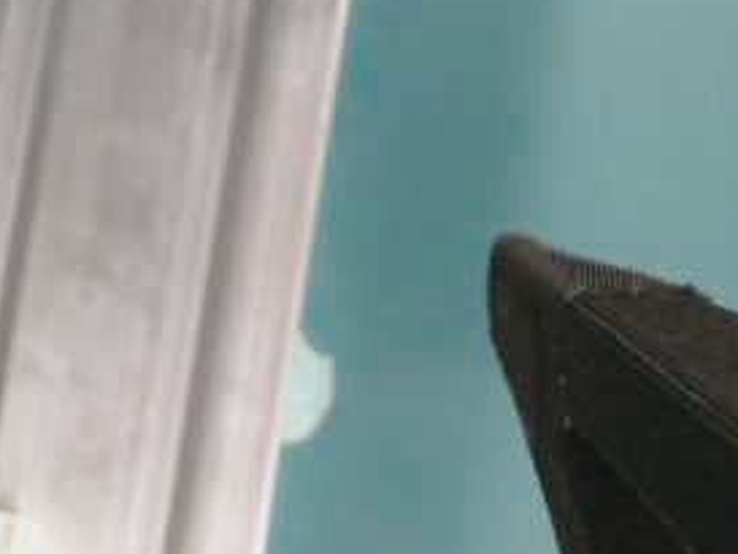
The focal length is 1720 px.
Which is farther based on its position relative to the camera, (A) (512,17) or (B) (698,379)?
(A) (512,17)

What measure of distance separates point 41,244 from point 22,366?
18 millimetres

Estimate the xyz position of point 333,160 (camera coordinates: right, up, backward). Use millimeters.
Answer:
(-6, 19, -282)

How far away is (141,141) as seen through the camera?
0.260m

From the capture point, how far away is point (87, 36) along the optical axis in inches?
10.18

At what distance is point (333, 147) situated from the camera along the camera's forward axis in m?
0.282

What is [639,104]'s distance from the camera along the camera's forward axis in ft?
0.956

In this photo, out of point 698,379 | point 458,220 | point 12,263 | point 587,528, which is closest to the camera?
point 698,379

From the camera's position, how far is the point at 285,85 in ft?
0.867

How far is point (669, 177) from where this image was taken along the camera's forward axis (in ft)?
0.957

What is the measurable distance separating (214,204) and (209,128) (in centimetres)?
1.2

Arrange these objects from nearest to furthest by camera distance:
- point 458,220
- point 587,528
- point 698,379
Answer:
point 698,379
point 587,528
point 458,220

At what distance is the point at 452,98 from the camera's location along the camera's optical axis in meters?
0.286

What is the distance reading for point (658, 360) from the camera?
11.3 cm

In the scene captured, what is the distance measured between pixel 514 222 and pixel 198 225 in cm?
5.6

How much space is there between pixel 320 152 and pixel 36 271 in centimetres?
4.7

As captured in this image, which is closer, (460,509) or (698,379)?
(698,379)

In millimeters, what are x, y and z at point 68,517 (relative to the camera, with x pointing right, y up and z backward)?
(-45, -36, -257)

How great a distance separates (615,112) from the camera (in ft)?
0.953

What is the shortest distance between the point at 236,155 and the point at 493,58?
5.1 centimetres

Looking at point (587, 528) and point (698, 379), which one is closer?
point (698, 379)

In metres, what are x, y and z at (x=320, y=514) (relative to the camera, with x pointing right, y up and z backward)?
(-0.008, -0.038, -0.277)

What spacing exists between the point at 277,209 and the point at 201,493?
0.045m
